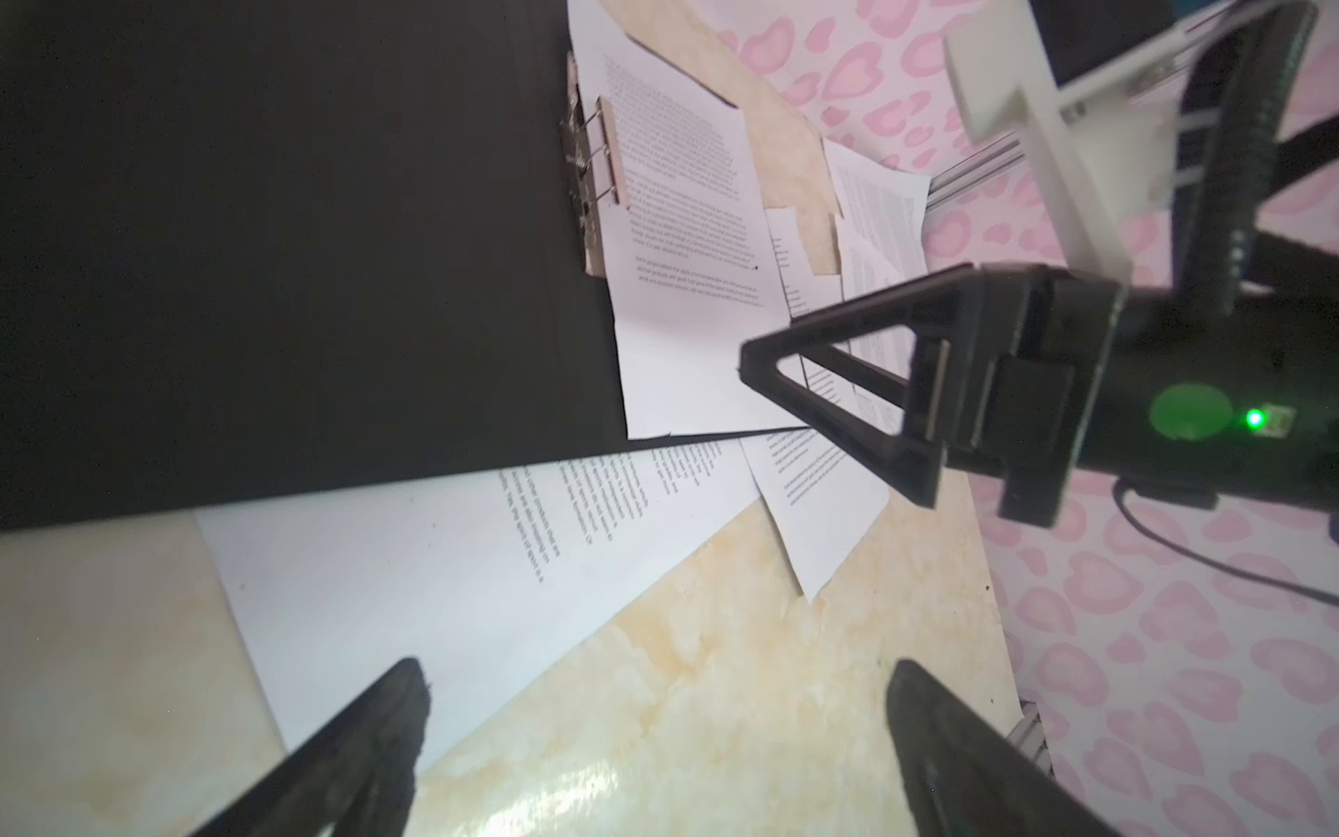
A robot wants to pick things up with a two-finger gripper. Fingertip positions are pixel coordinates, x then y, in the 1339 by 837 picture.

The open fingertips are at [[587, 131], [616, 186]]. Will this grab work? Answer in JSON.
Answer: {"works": false, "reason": "too_narrow"}

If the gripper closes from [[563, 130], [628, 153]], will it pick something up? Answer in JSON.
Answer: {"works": true}

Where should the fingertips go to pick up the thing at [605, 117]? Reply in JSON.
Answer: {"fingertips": [[587, 102], [614, 216]]}

